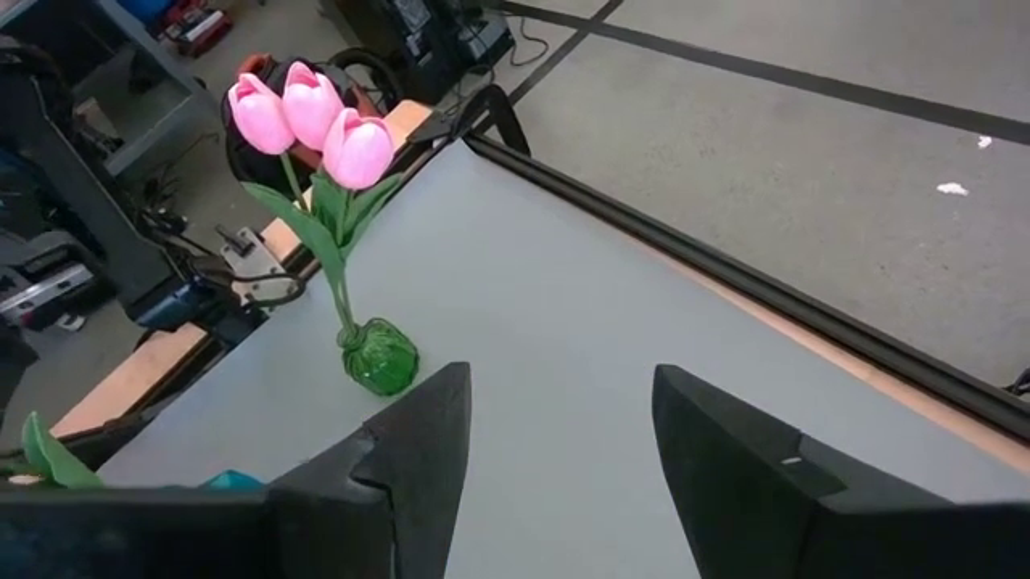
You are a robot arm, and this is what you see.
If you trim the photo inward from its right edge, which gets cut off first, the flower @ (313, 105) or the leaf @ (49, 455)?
The flower.
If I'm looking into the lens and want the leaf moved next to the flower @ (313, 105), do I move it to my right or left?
Left.
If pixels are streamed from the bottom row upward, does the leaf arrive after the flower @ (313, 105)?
No.
